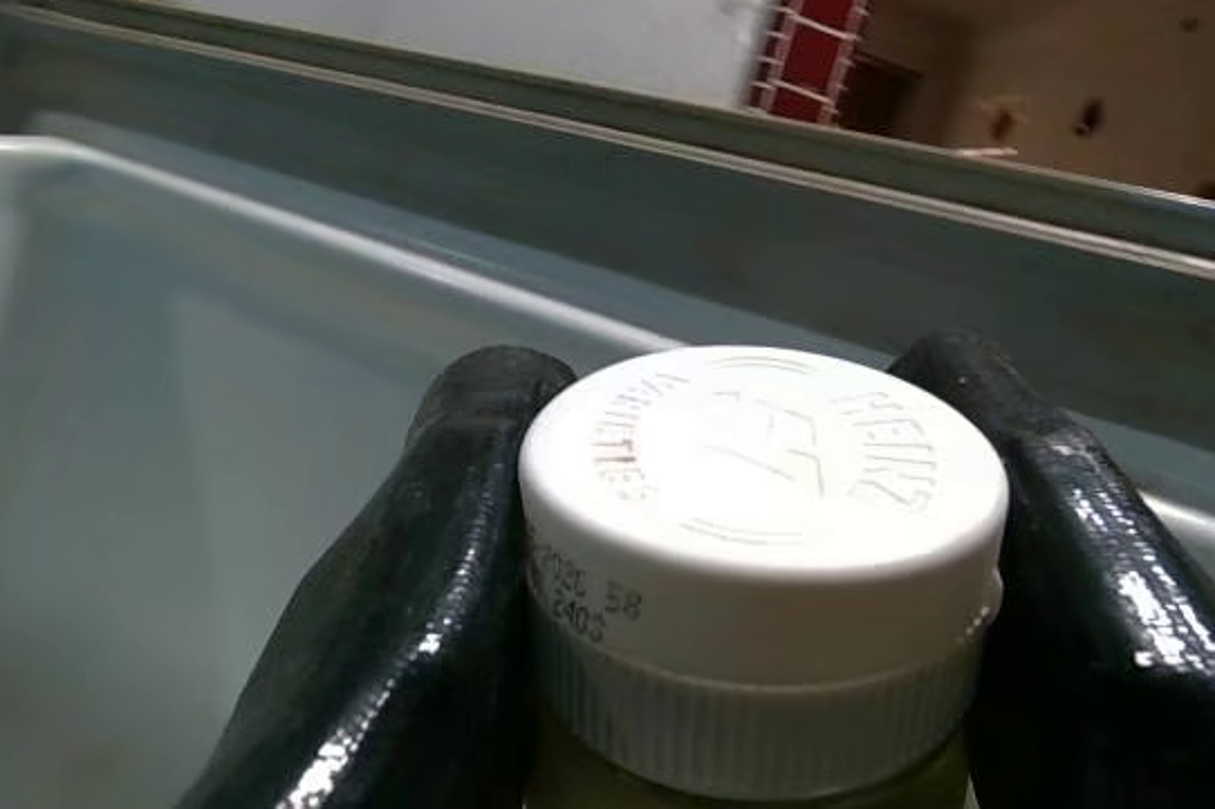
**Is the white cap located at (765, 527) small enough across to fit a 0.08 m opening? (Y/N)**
Y.

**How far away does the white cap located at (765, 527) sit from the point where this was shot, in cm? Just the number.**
6

